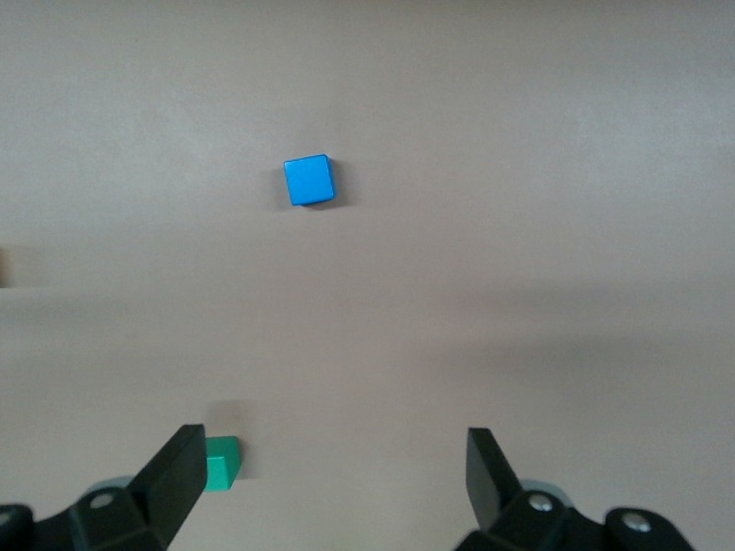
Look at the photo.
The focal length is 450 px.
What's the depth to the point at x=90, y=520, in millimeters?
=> Roughly 99 mm.
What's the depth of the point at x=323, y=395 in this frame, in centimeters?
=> It's roughly 59.2 cm from the lens.
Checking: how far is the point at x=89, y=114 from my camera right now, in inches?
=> It's about 20.8 in away.
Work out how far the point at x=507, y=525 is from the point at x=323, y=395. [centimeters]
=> roughly 51.2 cm
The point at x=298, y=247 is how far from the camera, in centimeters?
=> Roughly 55.6 cm from the viewpoint.
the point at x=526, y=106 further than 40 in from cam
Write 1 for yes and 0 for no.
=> 0
